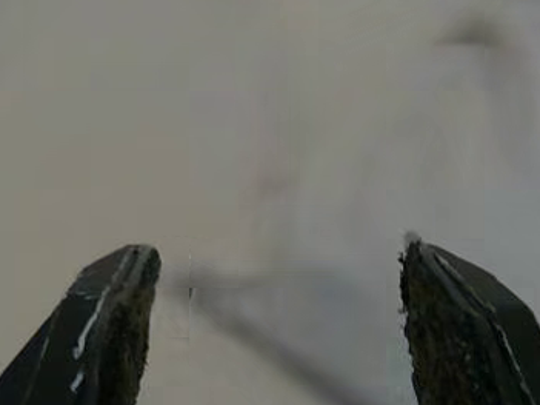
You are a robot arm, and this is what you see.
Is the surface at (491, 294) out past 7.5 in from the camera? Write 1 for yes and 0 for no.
0

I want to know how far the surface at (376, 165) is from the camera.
37.9 cm.

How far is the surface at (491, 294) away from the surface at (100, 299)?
5.5 cm.

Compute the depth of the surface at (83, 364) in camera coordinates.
7.6 cm.

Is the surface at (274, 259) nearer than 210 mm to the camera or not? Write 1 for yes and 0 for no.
0

